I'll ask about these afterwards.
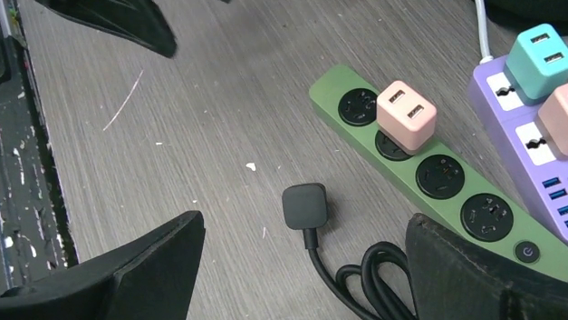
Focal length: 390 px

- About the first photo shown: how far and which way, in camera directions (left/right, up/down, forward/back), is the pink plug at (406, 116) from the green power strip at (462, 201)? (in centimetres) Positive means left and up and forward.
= (4.8, 6.0, -2.1)
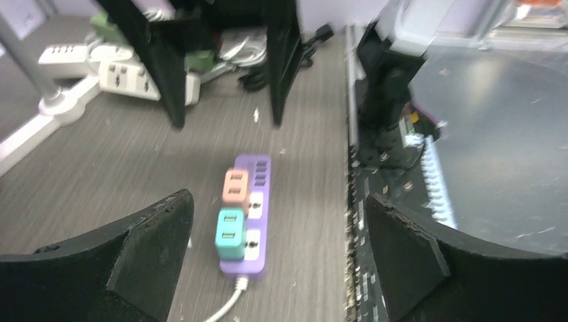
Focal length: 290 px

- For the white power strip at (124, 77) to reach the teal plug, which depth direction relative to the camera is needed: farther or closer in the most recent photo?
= closer
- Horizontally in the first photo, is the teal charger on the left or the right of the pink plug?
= right
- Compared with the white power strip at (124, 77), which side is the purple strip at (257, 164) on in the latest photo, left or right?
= right
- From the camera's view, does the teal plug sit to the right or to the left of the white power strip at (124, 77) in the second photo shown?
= right
